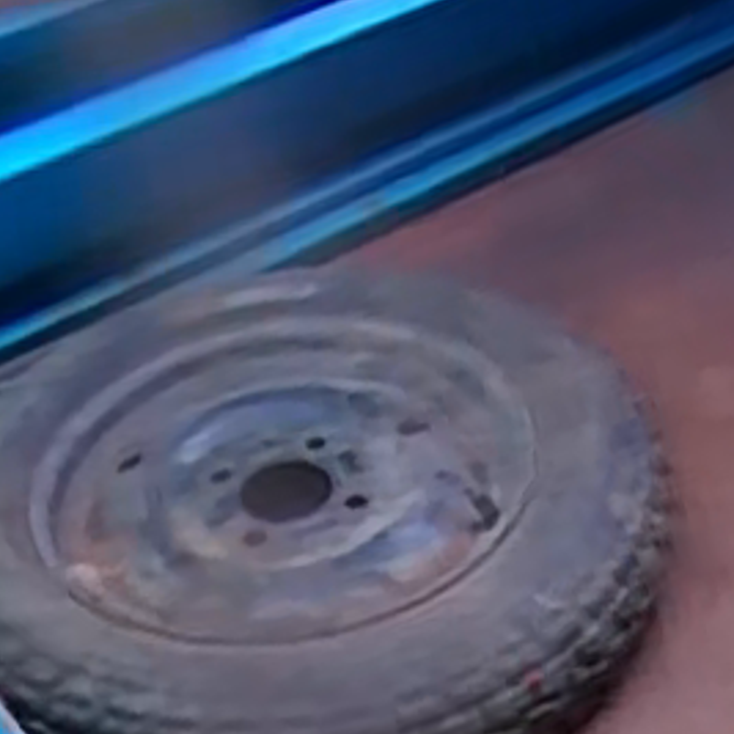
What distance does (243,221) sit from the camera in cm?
127.3

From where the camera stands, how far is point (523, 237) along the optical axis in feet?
4.373

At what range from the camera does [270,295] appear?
3.718 ft

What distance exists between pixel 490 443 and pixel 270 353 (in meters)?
0.198

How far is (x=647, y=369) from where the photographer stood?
1.173 meters

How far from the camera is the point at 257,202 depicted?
1272 millimetres

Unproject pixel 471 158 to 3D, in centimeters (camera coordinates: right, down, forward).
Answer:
(9.0, -18.0, 136.1)

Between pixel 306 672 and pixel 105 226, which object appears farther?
pixel 105 226

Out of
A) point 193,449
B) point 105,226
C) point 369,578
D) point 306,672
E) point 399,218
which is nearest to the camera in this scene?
point 306,672

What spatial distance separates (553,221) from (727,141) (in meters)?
0.177

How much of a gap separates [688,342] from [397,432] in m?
0.293

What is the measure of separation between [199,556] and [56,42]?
38.1 cm

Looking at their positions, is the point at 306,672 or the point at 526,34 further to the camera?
the point at 526,34

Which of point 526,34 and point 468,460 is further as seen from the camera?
point 526,34

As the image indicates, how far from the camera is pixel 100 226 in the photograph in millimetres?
1208

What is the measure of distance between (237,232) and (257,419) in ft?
0.802

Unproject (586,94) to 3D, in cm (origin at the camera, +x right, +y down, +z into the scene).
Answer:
(19.3, -23.9, 139.1)

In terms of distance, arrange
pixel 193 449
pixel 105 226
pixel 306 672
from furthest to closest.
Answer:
pixel 105 226 → pixel 193 449 → pixel 306 672

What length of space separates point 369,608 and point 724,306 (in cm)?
46.4

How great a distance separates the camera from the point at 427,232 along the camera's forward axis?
1.323 m

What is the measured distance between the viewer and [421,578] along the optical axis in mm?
922

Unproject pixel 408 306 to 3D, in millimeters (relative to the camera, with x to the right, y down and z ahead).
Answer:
(29, -43, 1123)

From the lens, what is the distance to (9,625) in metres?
0.910
